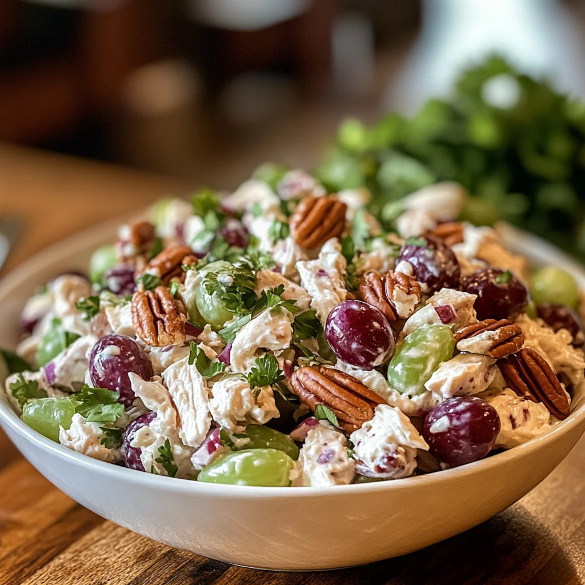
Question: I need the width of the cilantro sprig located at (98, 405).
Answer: 0.01 meters

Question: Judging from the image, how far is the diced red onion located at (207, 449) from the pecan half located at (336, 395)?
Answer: 0.04 meters

